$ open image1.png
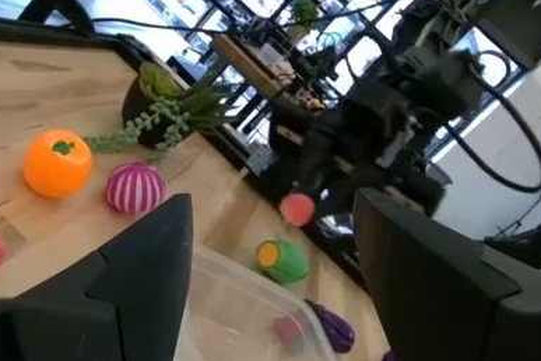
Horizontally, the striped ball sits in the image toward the left.
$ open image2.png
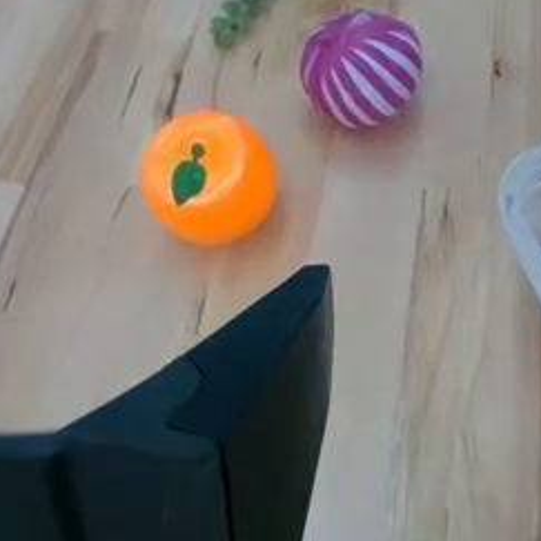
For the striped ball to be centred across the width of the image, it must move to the left.
